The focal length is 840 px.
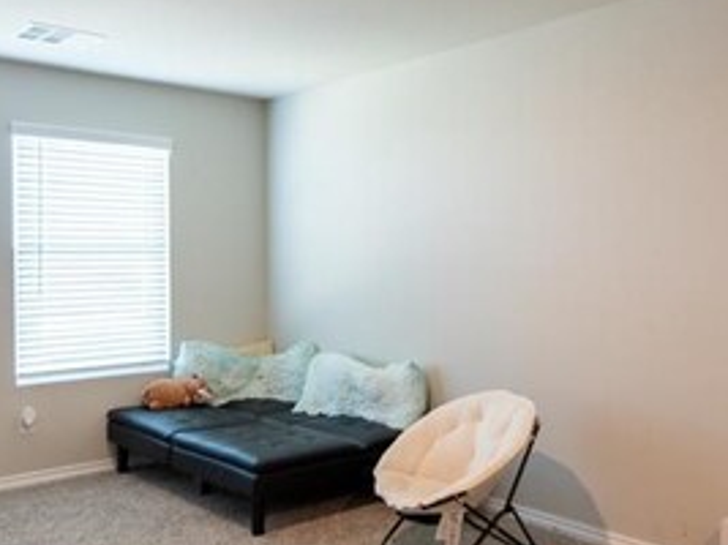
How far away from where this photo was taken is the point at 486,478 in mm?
3233

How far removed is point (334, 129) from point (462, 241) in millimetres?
1371

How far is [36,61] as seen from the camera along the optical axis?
16.3 ft

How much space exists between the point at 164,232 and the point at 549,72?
2.82m

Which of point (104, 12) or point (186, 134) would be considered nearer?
point (104, 12)

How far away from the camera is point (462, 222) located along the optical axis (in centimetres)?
440

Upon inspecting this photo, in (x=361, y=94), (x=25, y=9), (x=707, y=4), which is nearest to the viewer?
(x=707, y=4)

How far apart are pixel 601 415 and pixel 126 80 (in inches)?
139

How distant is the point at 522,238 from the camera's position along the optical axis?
160 inches

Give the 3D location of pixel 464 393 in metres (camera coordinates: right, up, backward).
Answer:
(0.55, -0.64, -4.43)

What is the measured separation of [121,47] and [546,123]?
2.29 metres

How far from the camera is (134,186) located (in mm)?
5458

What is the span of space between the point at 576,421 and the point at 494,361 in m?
0.58

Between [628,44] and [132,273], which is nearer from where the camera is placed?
[628,44]

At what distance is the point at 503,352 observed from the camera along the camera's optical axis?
13.8 ft

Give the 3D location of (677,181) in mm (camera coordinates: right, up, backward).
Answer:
(1304, 379, -3331)

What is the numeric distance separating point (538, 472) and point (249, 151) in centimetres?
306

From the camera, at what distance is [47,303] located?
5155mm

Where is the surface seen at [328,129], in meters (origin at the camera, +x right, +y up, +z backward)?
(-0.20, 0.91, -5.37)

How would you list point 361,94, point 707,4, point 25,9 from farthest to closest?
1. point 361,94
2. point 25,9
3. point 707,4

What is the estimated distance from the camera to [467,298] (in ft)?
14.4

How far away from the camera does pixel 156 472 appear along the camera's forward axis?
5181mm

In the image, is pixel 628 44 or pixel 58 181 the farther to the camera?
pixel 58 181
